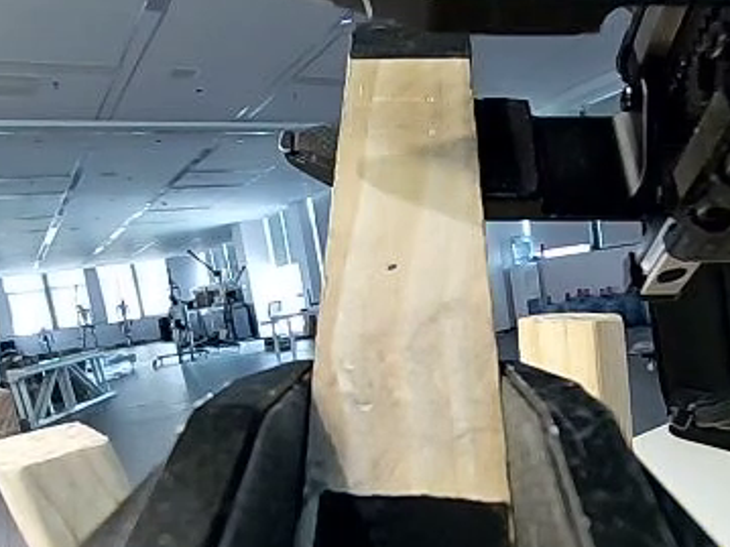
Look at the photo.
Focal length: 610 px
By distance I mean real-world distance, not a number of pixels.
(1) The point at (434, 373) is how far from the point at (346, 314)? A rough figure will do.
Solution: 19mm
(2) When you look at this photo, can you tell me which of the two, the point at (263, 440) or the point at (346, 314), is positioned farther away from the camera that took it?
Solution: the point at (346, 314)
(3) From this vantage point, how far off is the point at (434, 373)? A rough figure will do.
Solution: 94mm
